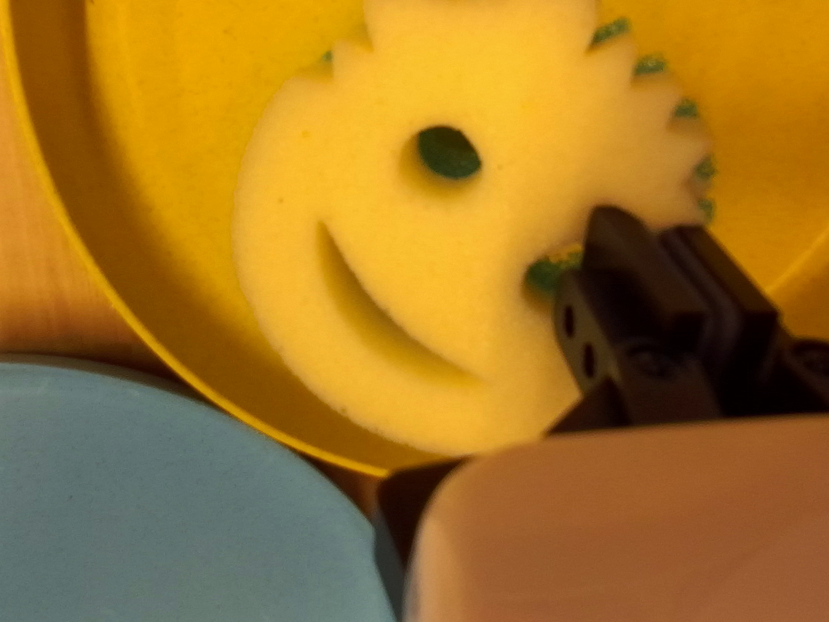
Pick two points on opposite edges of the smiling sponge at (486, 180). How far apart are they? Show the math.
Actual size ≈ 9.4 cm
Edge pixels: (301, 381), (625, 31)
Apparent size = √((625 − 301)² + (381 − 31)²) = 477 px
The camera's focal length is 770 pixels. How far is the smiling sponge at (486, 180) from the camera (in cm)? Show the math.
Depth = focal length × actual size / apparent size = 770 × 9.4 / 477 = 15.2 cm
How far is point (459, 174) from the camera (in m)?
0.16
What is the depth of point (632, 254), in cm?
13.2
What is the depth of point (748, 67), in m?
0.21
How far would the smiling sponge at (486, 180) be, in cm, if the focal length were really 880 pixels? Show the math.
Depth = focal length × actual size / apparent size = 880 × 9.4 / 477 = 17.3 cm
